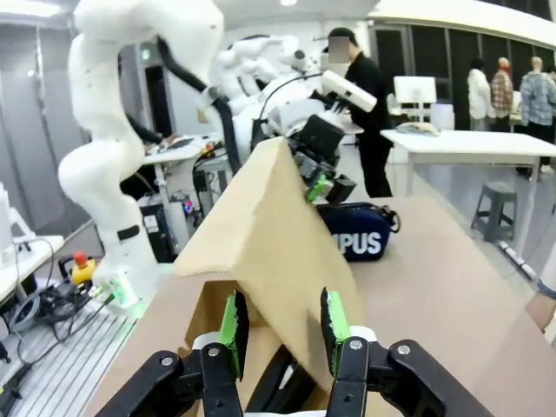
Query: If I drew a straight line from the surface at 22,146 to the surface at 462,208, how long would it be? Measure in m. Digits only.
Result: 4.34
Query: please estimate depth for the surface at 287,112
Measure in m. Digits only.
Result: 0.44
Query: From the camera, how far is the surface at 467,331? Measure in m. Digits only.
Result: 0.35
Query: Can you estimate how far the surface at 480,43 is from the surface at 401,114? Measure in m. Digits only.
Result: 2.85
